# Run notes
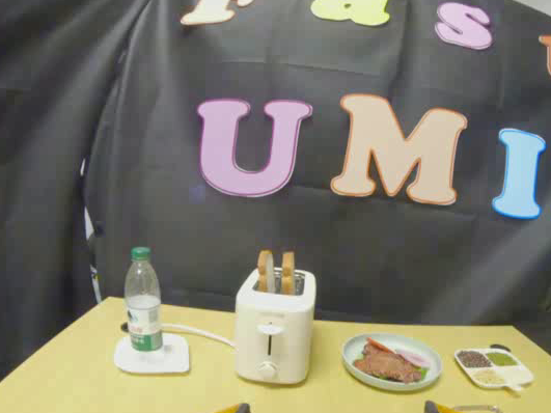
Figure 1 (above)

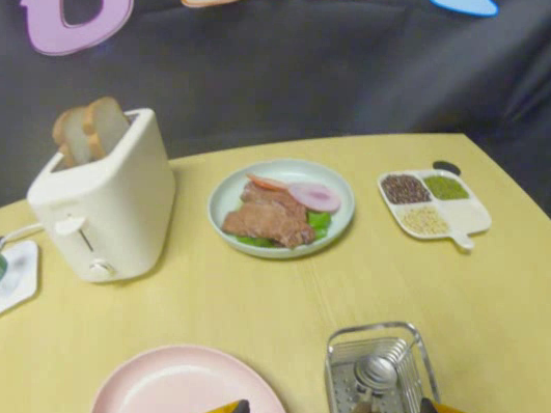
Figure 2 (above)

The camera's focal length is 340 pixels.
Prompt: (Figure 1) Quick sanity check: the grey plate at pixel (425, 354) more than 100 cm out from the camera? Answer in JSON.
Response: {"answer": false}

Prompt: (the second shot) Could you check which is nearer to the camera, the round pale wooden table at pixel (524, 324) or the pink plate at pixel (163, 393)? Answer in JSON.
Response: {"answer": "pink plate"}

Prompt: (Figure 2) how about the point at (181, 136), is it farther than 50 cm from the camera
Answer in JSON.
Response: {"answer": true}

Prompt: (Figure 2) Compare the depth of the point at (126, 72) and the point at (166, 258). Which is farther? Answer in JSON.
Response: {"answer": "point at (126, 72)"}

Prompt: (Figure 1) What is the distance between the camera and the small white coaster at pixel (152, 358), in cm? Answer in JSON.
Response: {"answer_cm": 51.3}

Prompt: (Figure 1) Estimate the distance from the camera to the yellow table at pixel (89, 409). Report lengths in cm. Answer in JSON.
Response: {"answer_cm": 36.4}

